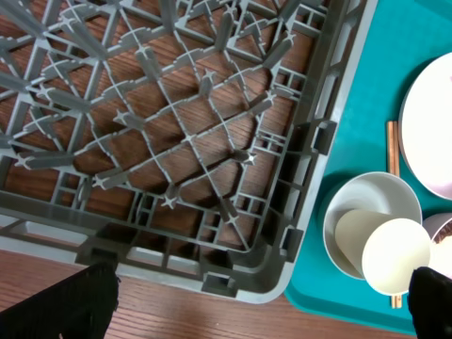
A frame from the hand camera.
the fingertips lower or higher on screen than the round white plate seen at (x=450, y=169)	lower
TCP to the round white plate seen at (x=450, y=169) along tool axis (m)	0.29
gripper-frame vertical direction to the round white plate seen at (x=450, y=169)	down
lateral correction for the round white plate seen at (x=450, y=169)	right
